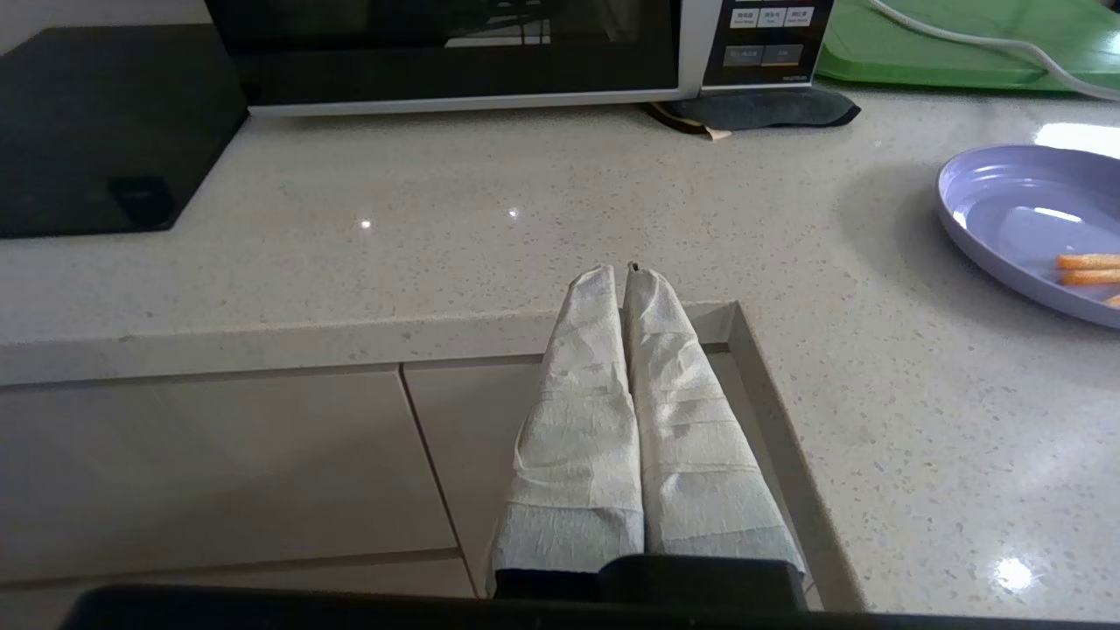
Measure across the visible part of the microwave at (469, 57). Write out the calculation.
Physical size: about 48.2 cm
Opposite edges: (231, 57), (816, 57)
Apparent size = 816 - 231 = 585 px
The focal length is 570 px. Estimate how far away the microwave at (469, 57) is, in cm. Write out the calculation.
Distance = focal length * physical size / apparent size = 570 * 48.2 / 585 = 47.0 cm
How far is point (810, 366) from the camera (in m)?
0.316
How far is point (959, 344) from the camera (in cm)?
32.7
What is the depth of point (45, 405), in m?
0.369
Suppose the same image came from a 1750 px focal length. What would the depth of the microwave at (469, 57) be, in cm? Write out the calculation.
Distance = focal length * physical size / apparent size = 1750 * 48.2 / 585 = 144.2 cm
